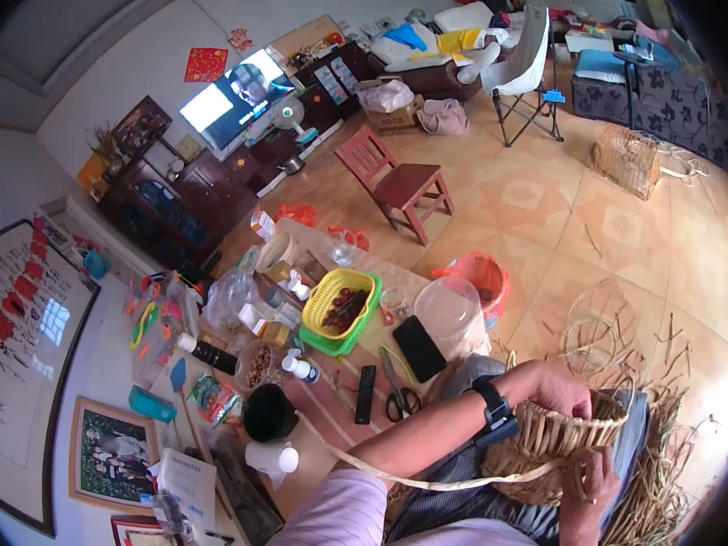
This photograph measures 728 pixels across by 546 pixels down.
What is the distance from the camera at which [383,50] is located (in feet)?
6.354

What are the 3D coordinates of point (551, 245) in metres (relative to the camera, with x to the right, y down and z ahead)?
(0.831, -0.125, 1.024)

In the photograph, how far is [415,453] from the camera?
28.0 cm

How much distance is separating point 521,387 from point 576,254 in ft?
3.229

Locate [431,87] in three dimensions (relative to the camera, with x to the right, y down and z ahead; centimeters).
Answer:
(57.9, -151.7, 187.7)

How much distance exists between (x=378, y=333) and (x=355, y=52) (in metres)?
3.873

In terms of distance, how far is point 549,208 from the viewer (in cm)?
112.6

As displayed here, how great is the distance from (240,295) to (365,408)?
67.8cm

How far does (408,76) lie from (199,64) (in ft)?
8.273

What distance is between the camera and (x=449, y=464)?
40.0 cm

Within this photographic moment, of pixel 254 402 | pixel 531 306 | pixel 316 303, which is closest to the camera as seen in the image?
pixel 254 402

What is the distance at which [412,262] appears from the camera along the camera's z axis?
136.0cm

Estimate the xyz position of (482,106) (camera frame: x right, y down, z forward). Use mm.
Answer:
(1016, -1393, 1882)

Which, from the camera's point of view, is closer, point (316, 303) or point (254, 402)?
point (254, 402)

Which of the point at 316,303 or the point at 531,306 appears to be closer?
the point at 316,303

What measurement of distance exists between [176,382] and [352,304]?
0.796 metres

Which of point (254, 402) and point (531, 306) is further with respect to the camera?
point (531, 306)

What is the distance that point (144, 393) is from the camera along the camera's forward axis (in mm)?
711

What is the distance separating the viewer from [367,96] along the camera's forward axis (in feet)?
6.668

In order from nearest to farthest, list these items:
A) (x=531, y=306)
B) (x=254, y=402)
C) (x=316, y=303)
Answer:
1. (x=254, y=402)
2. (x=316, y=303)
3. (x=531, y=306)

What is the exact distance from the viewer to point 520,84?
111.3cm

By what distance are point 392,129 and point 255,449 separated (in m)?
2.416

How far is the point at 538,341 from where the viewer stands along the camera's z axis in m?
0.865
